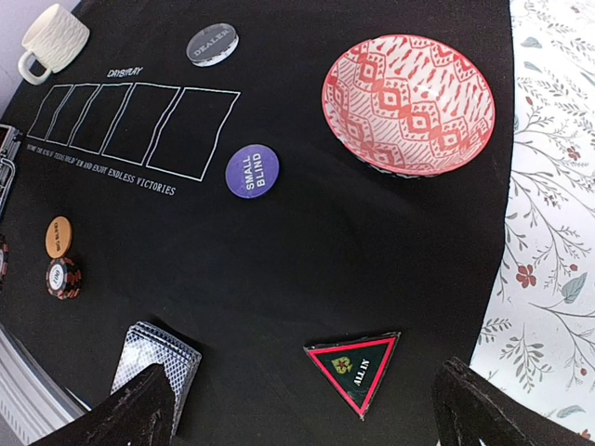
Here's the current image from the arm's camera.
For the purple disc @ x=253, y=169, the width is 46 mm.
The cream mug @ x=57, y=36 lies at roughly 334 mm from the camera.
The camera sees the red patterned bowl @ x=407, y=102 at a depth of 234 mm.
